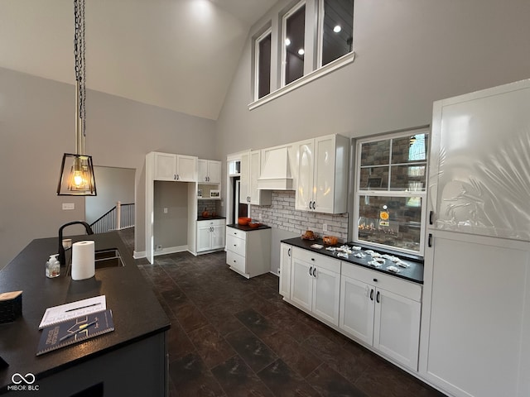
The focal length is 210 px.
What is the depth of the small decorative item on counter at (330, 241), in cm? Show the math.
Edges: (322, 240), (338, 240)
True size ≈ 22.9 cm
Size in the image = 338 - 322 = 16 px
Distance = focal length * true size / size in the image = 210 * 22.9 / 16 = 300.6 cm
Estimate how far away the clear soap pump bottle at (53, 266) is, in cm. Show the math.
Edges: (53, 254), (52, 278)
True size ≈ 19.9 cm
Size in the image = sqrt((53 - 52)^2 + (278 - 254)^2) = 24 px
Distance = focal length * true size / size in the image = 210 * 19.9 / 24 = 174.1 cm
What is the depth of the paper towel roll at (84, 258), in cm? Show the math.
Edges: (83, 240), (83, 279)
True size ≈ 31.2 cm
Size in the image = 279 - 240 = 39 px
Distance = focal length * true size / size in the image = 210 * 31.2 / 39 = 168.0 cm
